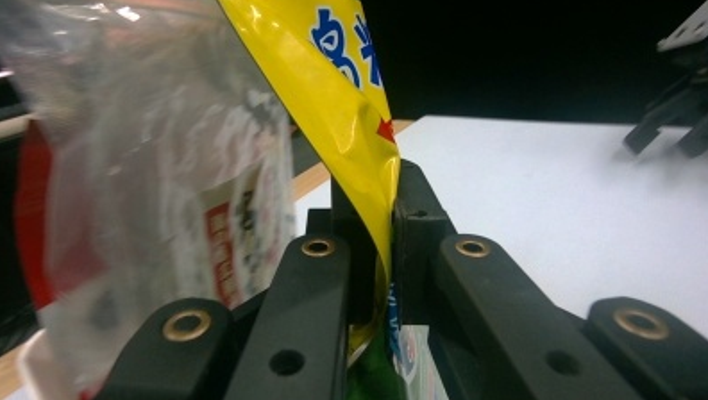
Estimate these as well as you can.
Question: So how far is the spot at (324, 299) from the spot at (374, 225) in cm?
Answer: 2.4

Question: Is the spot at (127, 399) more than 10 cm from where the picture was taken? Reply YES or NO.
Answer: NO.

Question: Which is nearer in depth, the spot at (374, 225) or the spot at (440, 18)?
Answer: spot at (374, 225)

Question: Estimate depth: the spot at (379, 247). Report lengths in cm.
Answer: 8.4

Question: What's the camera depth reading for the spot at (324, 299) in cm?
Answer: 6.4

